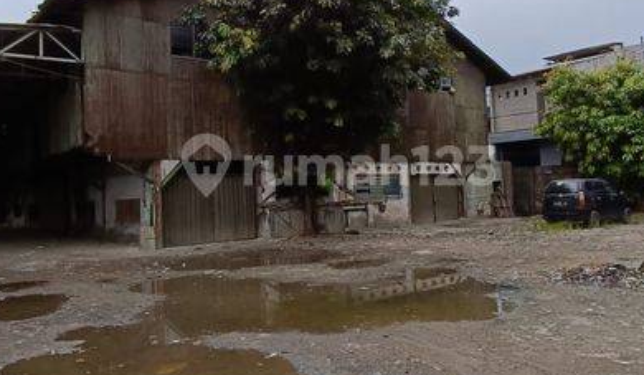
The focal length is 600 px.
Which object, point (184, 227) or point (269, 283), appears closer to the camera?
point (269, 283)

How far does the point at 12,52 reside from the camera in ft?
51.4

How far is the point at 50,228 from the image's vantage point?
25.3m

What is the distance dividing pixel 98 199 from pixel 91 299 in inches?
464

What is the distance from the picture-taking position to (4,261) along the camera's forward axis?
14.7 meters

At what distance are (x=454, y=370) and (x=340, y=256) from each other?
8523 mm

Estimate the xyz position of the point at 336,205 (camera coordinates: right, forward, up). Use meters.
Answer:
(0.48, 20.05, -0.58)

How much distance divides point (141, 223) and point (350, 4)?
8.34 m

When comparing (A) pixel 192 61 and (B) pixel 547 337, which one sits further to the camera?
(A) pixel 192 61

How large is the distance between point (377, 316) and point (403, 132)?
1568 cm

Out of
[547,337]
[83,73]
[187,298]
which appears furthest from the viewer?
[83,73]

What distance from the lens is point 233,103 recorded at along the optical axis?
1795 cm

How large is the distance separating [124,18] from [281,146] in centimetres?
573

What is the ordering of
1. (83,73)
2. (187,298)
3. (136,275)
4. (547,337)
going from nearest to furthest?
(547,337) → (187,298) → (136,275) → (83,73)

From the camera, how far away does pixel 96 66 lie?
15491 millimetres

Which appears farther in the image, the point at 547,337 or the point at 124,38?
the point at 124,38

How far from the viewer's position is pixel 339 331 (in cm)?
679

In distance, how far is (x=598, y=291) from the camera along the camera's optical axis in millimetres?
8284

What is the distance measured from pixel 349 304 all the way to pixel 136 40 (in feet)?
36.5

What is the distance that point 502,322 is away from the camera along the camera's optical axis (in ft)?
22.3

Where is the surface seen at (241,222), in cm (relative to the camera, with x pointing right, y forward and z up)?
(-242, 1842, -103)

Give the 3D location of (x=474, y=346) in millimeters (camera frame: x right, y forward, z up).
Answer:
(1498, 5914, -1543)

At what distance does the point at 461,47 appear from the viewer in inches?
962
